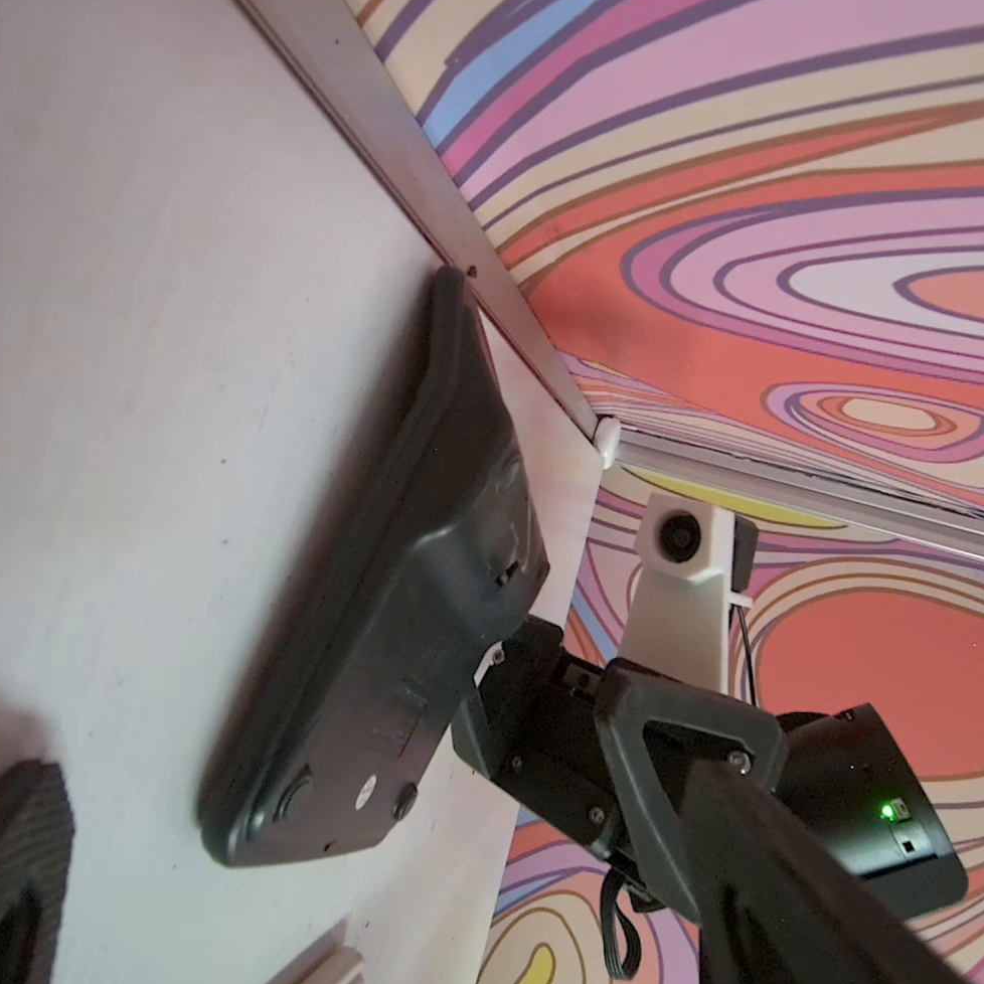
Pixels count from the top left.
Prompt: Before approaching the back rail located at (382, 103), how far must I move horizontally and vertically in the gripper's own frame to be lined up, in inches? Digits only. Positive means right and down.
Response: (-0.3, -3.1)

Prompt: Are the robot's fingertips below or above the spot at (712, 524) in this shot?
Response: below

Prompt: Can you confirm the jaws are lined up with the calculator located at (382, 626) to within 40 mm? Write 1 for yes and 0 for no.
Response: 1

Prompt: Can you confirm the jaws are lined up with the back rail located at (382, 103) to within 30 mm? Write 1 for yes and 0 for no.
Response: 0

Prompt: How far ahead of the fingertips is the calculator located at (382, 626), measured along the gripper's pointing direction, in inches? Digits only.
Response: 2.4

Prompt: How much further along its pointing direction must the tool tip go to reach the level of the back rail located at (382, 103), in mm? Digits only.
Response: 122

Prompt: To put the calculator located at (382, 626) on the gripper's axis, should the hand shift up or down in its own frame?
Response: down

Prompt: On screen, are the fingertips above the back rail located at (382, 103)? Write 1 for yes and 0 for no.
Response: 0

